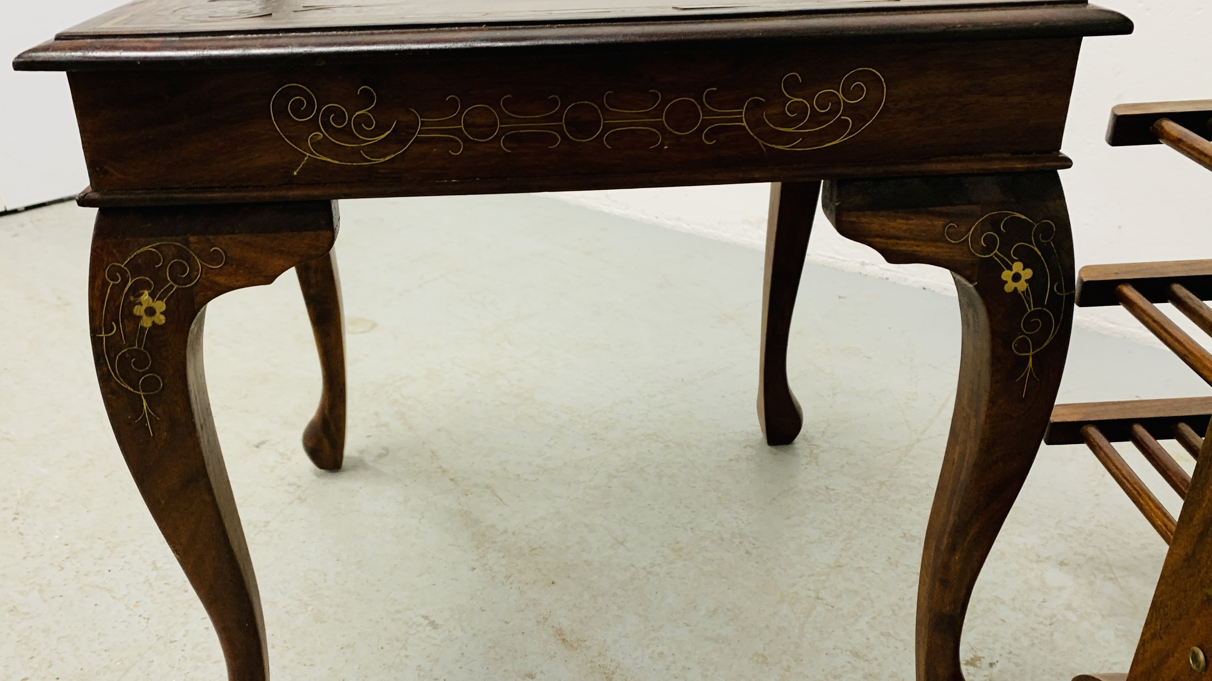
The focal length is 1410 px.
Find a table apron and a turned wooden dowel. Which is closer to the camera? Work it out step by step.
Table apron: at (571, 117), depth ≈ 72.5 cm
Turned wooden dowel: at (1130, 482), depth ≈ 90.8 cm
Compare the depths: 72.5 < 90.8
Answer: table apron
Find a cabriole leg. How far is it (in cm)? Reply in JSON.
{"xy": [184, 435], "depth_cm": 77.0}
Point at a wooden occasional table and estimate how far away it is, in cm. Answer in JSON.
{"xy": [575, 113], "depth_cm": 72.4}
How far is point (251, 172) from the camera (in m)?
0.727
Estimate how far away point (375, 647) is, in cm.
100.3
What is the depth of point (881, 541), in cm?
110.0
